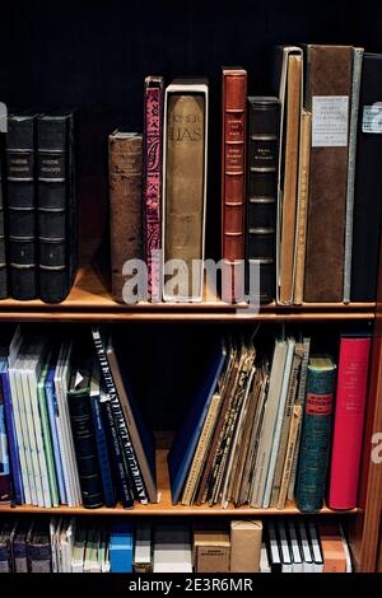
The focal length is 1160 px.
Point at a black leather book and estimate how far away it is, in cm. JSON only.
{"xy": [261, 194], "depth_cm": 148.6}
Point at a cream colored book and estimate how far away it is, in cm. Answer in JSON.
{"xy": [303, 206], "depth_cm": 149.1}
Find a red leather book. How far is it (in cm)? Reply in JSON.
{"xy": [232, 182], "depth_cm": 148.0}
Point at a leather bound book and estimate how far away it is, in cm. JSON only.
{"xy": [327, 168], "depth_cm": 147.6}
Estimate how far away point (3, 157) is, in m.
1.474
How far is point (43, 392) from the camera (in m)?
1.577
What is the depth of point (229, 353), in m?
1.573
